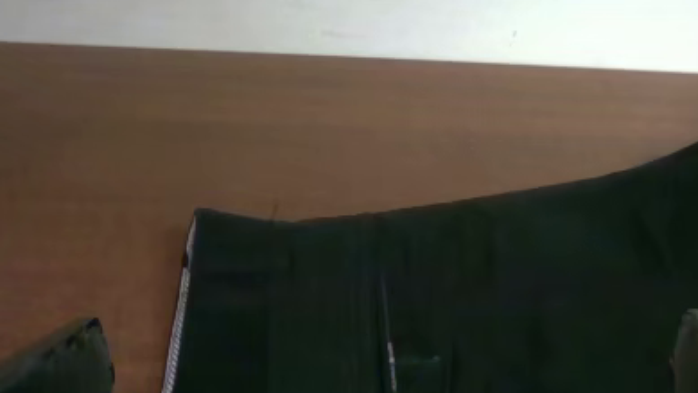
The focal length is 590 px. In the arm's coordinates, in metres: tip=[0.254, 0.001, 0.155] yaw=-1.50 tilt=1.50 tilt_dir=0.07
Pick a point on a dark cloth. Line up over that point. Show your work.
Dark cloth: at (524, 289)
Where the gripper would land: below the picture
Offset right in the picture ≈ 0.085 m
Offset up in the picture ≈ 0.186 m
Picture right, in the arm's axes = (cos(yaw), sin(yaw)) = (cos(-1.50), sin(-1.50)) = (0.071, -0.997)
Picture up, in the arm's axes = (-sin(yaw), cos(yaw)) = (0.997, 0.071)
Move = offset right · picture right + offset up · picture up = 0.085 · (0.071, -0.997) + 0.186 · (0.997, 0.071) = (0.191, -0.072) m
Target = tip + move = (0.254, 0.001) + (0.191, -0.072) = (0.445, -0.071) m
Distance to move = √(0.191² + (-0.072)²) = 0.204 m
Lined up before the move (within 0.02 m)? 0.204 ≥ 0.02, so no
